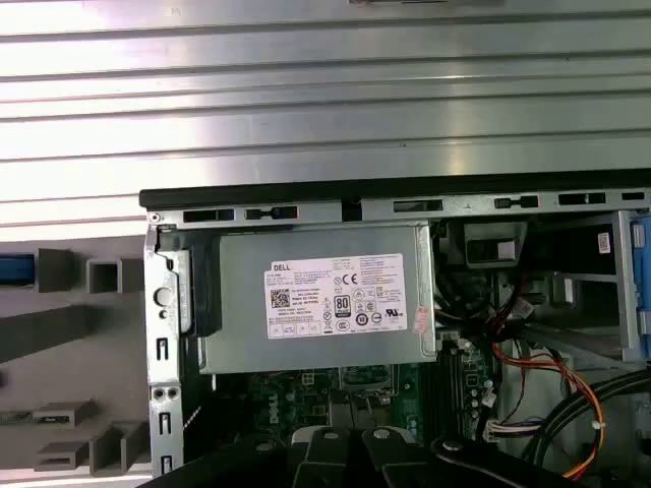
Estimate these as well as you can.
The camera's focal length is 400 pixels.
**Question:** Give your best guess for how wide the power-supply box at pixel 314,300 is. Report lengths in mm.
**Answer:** 76

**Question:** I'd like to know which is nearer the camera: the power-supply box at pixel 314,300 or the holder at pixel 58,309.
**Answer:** power-supply box

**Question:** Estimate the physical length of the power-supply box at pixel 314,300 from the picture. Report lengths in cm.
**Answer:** 11.7

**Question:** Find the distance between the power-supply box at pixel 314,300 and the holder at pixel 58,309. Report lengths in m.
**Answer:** 0.248

